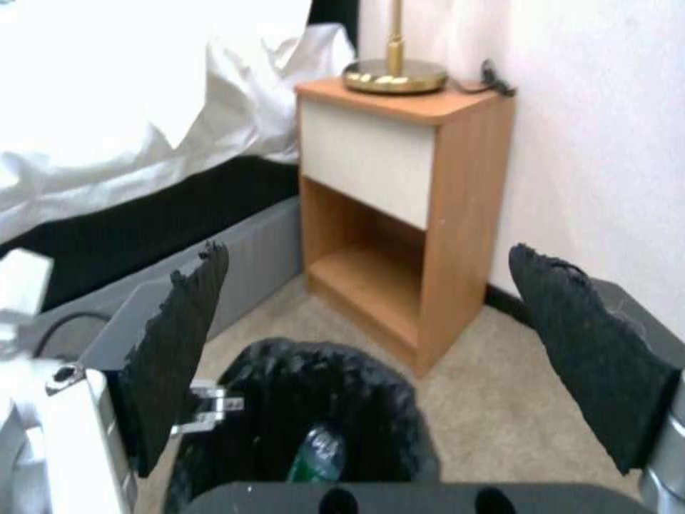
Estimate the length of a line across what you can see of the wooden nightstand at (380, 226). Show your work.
True span ≈ 50.2 cm
Edge pixels: (301, 220), (496, 236)
Apparent span = √((496 - 301)² + (236 - 220)²) = 196 px
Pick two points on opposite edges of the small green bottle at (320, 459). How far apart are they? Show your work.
True span ≈ 6.4 cm
Edge pixels: (297, 450), (344, 469)
Apparent span = √((344 - 297)² + (469 - 450)²) = 51 px
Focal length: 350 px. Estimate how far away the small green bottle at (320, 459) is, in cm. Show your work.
Distance = focal length · true span / apparent span = 350 · 6.4 / 51 = 43.9 cm
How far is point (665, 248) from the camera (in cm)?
68.1
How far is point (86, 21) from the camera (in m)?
0.574
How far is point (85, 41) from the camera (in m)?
0.567
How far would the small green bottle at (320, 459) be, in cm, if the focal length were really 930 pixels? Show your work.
Distance = focal length · true span / apparent span = 930 · 6.4 / 51 = 116.7 cm
